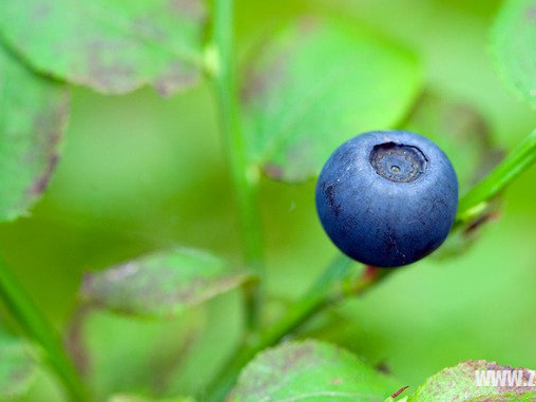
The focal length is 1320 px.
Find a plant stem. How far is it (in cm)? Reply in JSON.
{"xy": [370, 276], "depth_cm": 7.8}
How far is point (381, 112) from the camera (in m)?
0.090
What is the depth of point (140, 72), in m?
0.089
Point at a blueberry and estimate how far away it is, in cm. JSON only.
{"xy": [387, 197], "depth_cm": 6.9}
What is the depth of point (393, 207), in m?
0.070
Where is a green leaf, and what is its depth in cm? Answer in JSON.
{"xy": [321, 95], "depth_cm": 9.2}
